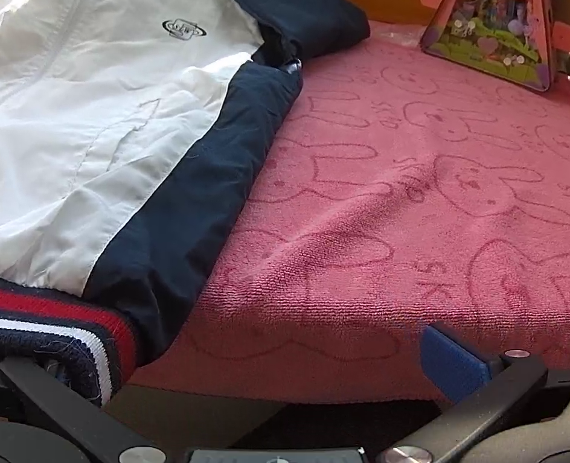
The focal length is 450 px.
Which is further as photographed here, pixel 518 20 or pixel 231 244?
pixel 518 20

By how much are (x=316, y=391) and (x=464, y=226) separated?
0.124 meters

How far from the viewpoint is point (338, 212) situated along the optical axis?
238 millimetres

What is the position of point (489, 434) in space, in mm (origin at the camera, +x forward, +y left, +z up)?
(64, -34, -34)

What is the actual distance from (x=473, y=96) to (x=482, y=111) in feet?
0.147

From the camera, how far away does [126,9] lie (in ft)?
1.259

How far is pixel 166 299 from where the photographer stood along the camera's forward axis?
16.4 centimetres

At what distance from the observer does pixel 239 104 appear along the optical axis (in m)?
0.276

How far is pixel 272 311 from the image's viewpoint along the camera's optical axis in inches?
7.49

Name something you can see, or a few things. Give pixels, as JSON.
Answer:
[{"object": "jacket", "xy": [26, 117]}]

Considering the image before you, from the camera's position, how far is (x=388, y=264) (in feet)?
0.702

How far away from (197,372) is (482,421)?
0.154 m

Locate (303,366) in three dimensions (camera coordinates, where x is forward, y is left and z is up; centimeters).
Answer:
(19.7, -0.8, -6.1)

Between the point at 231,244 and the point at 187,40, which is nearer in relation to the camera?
the point at 231,244

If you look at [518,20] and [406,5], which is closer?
[518,20]

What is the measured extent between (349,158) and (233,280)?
0.446 ft

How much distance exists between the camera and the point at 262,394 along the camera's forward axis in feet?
0.663

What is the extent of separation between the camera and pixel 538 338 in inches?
7.62
